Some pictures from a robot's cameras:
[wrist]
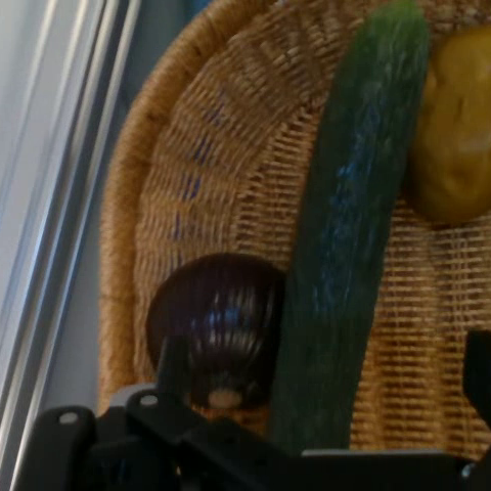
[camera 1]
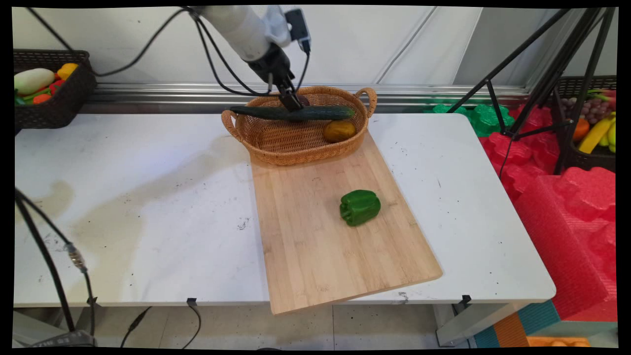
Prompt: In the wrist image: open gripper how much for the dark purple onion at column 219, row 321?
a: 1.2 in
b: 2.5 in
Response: b

